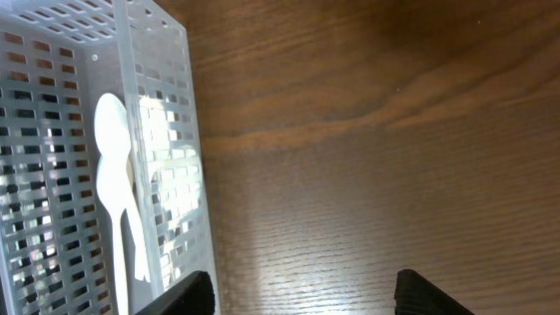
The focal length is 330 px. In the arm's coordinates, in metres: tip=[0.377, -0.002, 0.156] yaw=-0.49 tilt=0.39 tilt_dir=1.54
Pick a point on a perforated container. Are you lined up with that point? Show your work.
Perforated container: at (72, 50)
Going straight down, the gripper lands at: (337, 204)
Error right in the image ≈ -0.233 m
Error up in the image ≈ 0.132 m
Image right, in the arm's axes = (cos(yaw), sin(yaw)) = (cos(-0.49), sin(-0.49)) = (0.882, -0.471)
Image up, in the arm's axes = (-sin(yaw), cos(yaw)) = (0.471, 0.882)
Move = error right · image right + error up · image up = -0.233 · (0.882, -0.471) + 0.132 · (0.471, 0.882) = (-0.143, 0.226) m
New position = tip + move = (0.377, -0.002) + (-0.143, 0.226) = (0.234, 0.224) m
Length of the move = √((-0.143)² + 0.226²) = 0.267 m
Lined up (within 0.02 m)? 0.267 ≥ 0.02, so no
